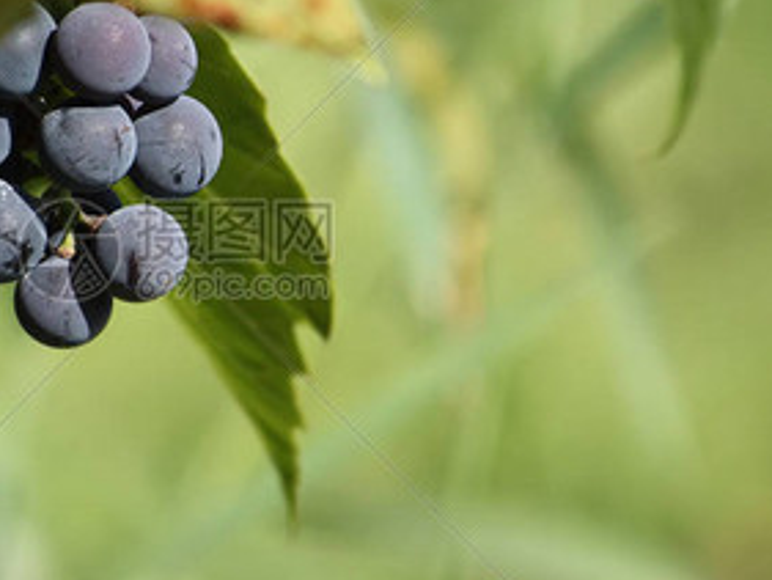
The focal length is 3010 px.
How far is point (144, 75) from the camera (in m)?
0.393
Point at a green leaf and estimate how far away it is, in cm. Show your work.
Position in the image: (251, 259)
Edges: (218, 34), (289, 507)
Apparent span = sqrt((289 - 218)**2 + (507 - 34)**2) = 478 px
Physical span ~ 6.8 cm
Depth = focal length * physical span / apparent span = 3010 * 6.8 / 478 = 42.8 cm
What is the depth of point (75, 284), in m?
0.418
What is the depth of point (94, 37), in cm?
38.6
